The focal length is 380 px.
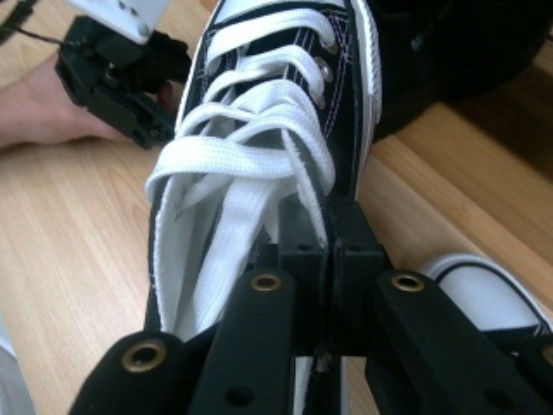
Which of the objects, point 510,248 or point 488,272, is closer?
point 488,272

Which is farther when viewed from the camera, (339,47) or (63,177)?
(63,177)

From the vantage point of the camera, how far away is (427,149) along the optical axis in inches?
12.15

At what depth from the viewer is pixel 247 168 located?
0.341 feet

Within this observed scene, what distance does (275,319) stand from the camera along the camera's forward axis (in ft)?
0.21

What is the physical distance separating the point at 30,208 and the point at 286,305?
1.107 feet

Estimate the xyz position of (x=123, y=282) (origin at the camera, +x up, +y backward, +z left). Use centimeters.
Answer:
(-5.7, -28.7, 11.7)

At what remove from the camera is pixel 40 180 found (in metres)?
0.34

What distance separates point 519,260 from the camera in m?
0.26

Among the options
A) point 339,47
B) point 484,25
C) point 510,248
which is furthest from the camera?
point 484,25

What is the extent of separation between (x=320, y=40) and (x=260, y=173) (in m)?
0.07

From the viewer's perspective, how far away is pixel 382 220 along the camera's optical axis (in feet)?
0.94

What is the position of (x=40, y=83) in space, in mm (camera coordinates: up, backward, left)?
(95, -288, 182)

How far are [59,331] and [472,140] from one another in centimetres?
35.4

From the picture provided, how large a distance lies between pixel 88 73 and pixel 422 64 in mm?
233

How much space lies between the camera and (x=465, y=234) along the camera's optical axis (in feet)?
0.90

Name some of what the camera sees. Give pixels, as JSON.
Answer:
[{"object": "white laces", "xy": [246, 163]}]

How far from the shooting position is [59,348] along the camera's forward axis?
0.27m
